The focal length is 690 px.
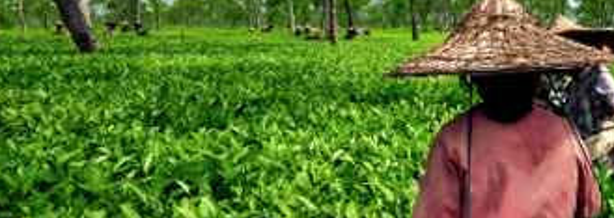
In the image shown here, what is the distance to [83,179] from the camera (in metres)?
5.69

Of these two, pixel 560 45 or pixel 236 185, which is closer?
pixel 560 45

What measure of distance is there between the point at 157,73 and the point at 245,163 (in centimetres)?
853

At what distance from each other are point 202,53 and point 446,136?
21.0 meters

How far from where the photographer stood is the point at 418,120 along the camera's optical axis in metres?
8.45

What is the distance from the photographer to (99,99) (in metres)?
10.1

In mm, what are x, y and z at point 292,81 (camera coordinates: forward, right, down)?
(13074, -227, -531)

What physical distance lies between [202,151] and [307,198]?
1559 millimetres

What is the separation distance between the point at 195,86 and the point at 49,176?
19.8ft

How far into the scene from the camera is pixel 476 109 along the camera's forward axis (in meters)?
3.25

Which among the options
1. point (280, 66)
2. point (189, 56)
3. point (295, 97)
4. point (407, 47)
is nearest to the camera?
point (295, 97)

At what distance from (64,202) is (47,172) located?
62 centimetres

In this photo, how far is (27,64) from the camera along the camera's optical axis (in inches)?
640

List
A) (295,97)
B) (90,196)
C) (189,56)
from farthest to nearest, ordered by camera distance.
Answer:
(189,56) → (295,97) → (90,196)

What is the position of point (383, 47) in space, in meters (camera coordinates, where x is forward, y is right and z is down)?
(28.66, 3.26, -2.58)

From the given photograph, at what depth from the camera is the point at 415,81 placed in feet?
42.4

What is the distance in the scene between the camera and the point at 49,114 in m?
8.56

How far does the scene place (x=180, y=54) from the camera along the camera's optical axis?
71.2ft

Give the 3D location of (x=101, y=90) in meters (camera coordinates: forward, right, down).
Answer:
(11.04, -3.02, -0.30)

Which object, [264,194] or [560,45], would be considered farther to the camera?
[264,194]

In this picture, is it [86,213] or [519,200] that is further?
[86,213]

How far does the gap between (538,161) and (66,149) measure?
191 inches

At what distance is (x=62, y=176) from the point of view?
18.8ft
